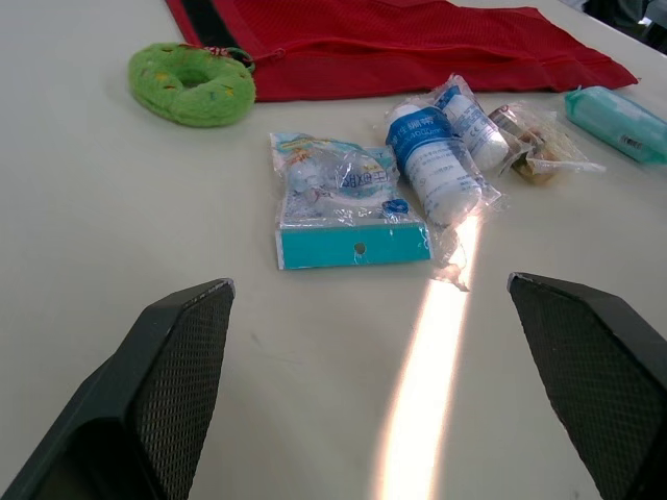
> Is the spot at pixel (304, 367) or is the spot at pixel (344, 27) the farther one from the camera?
The spot at pixel (344, 27).
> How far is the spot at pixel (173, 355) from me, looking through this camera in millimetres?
Approximately 67mm.
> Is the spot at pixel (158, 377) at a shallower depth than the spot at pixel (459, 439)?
Yes.
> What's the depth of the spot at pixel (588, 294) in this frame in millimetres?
Approximately 77mm.
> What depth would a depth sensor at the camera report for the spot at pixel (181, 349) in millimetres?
Approximately 71mm.
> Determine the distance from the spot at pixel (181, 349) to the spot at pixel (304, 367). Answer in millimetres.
Approximately 86mm.
